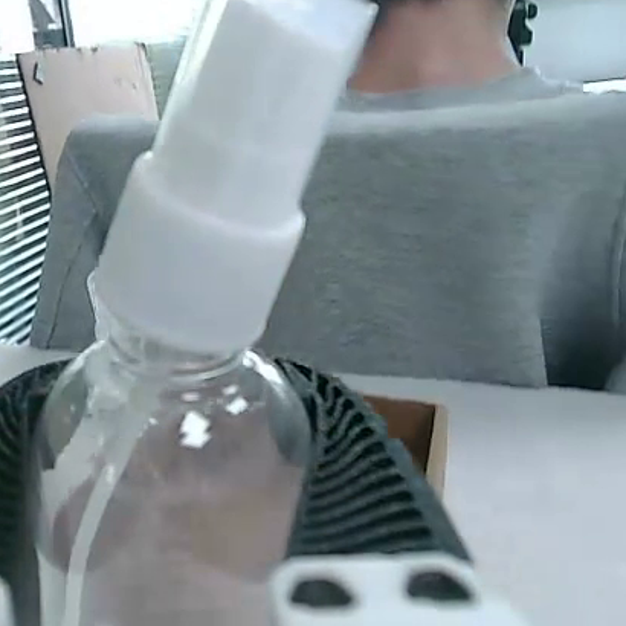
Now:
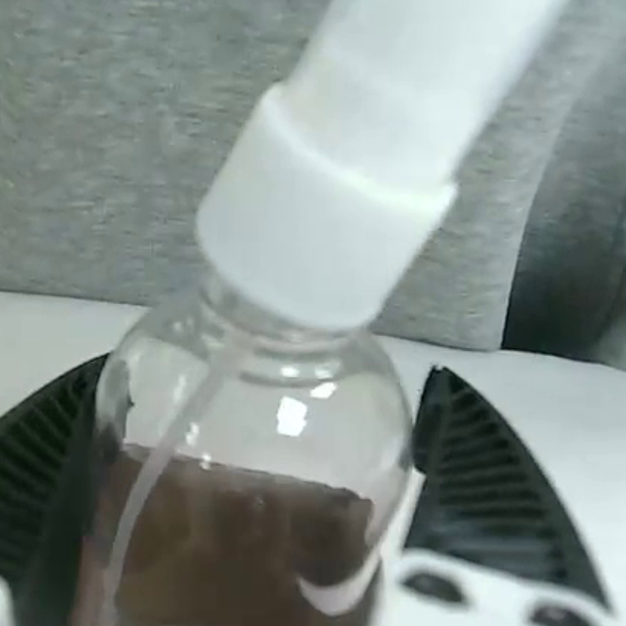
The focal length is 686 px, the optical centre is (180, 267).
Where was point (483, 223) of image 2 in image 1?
[518, 309]
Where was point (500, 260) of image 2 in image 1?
[533, 328]
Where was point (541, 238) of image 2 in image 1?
[566, 320]
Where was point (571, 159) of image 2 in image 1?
[568, 276]
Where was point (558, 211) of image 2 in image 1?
[571, 304]
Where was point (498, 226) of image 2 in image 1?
[527, 310]
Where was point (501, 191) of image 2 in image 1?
[523, 292]
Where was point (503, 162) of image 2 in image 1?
[520, 278]
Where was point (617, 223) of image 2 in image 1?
[606, 309]
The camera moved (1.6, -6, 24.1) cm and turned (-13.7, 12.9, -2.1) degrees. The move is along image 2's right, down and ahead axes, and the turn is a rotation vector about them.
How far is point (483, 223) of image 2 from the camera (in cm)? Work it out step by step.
Match in image 1: (518, 309)
Lens distortion: small
Corrected for the turn = (518, 309) rotated by (13.7, -12.9, 2.1) degrees = (346, 155)
Shift in x = 346 - 483 = -137 px
Pixels from centre = 346 - 180 = 166 px
Depth = (focal length * move right - pixels from centre * move ahead) / shift = (686 * 1.6 - 166 * 24.1) / (-137) = (1097.6 - 4000.6) / (-137) = -2903 / (-137) = 21.2 cm
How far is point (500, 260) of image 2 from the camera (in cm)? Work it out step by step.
Match in image 1: (533, 328)
Lens distortion: small
Corrected for the turn = (533, 328) rotated by (13.7, -12.9, 2.1) degrees = (357, 173)
Shift in x = 357 - 500 = -143 px
Pixels from centre = 357 - 180 = 177 px
Depth = (focal length * move right - pixels from centre * move ahead) / shift = (686 * 1.6 - 177 * 24.1) / (-143) = (1097.6 - 4265.7) / (-143) = -3168.1 / (-143) = 22.2 cm
